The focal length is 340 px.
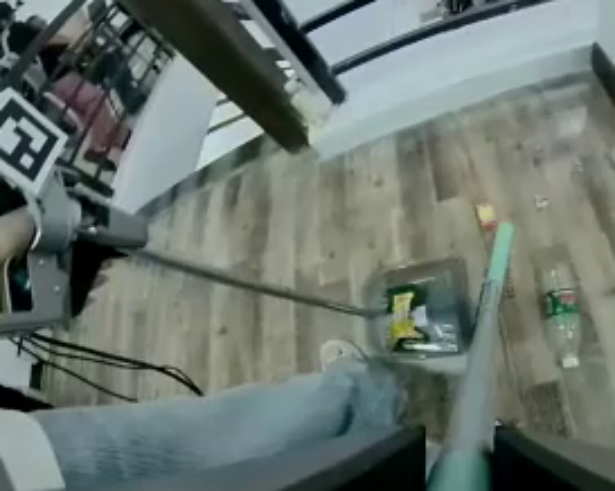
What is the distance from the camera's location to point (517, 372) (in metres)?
0.663

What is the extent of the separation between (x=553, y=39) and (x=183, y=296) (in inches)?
70.30

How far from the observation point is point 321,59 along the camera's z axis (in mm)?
1150

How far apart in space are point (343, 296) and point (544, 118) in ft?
2.828

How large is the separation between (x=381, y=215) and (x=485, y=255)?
38.0 centimetres

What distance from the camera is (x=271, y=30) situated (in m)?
1.197

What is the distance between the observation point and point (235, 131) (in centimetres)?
371.3

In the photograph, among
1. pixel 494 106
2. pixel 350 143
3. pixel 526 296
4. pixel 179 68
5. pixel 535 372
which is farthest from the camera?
pixel 179 68

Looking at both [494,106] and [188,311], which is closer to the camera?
[494,106]

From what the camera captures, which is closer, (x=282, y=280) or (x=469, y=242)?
(x=469, y=242)

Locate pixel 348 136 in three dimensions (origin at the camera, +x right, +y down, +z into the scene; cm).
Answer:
(13.4, -40.8, 127.8)

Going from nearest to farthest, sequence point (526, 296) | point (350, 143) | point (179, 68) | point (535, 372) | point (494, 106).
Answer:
1. point (535, 372)
2. point (526, 296)
3. point (494, 106)
4. point (350, 143)
5. point (179, 68)

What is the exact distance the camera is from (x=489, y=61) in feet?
3.162

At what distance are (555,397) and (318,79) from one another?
1.257 metres

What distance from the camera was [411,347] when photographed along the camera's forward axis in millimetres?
843

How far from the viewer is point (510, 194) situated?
2.767 feet

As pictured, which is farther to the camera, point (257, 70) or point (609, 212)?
point (257, 70)

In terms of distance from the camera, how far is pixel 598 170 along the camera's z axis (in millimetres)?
698

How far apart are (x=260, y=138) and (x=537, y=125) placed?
127.6 cm

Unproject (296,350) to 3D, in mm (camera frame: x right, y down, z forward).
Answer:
(-47, 329, 1106)

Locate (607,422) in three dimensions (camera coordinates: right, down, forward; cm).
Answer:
(61.4, 40.3, 48.5)

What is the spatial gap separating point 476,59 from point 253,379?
133.2 cm

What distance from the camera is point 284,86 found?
1.285 m
